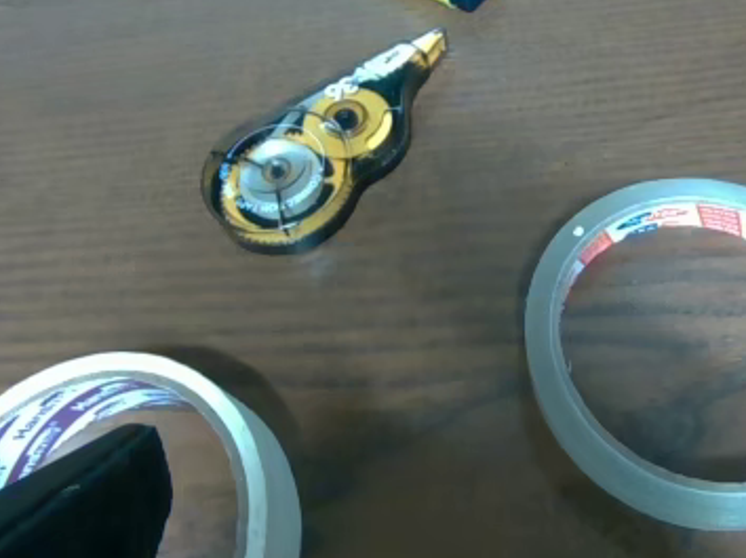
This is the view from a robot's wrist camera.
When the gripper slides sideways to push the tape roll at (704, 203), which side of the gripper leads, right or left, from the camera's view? right
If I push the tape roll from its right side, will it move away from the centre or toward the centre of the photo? toward the centre
